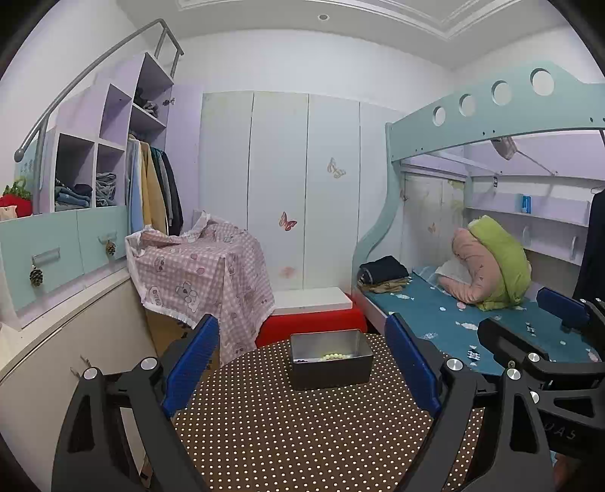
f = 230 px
**Question:** Is point x=409, y=240 nearer the camera than point x=220, y=250, or is it the reverse? Tell me briefly.
**Answer:** Point x=409, y=240 and point x=220, y=250 differ in depth, and the closer of them is point x=220, y=250.

**Question:** Is point x=421, y=241 nearer the camera than point x=244, y=404, or is it the reverse? Tell me briefly.
**Answer:** Point x=421, y=241 and point x=244, y=404 differ in depth, and the closer of them is point x=244, y=404.

**Question:** Is point x=275, y=399 nearer the camera than point x=175, y=389, or is it the reverse? Tell me briefly.
**Answer:** Point x=275, y=399 and point x=175, y=389 differ in depth, and the closer of them is point x=175, y=389.

**Question:** depth of point x=322, y=182
Roughly is fine. Tell me briefly.
**Answer:** Point x=322, y=182 has a depth from the camera of 161 cm.

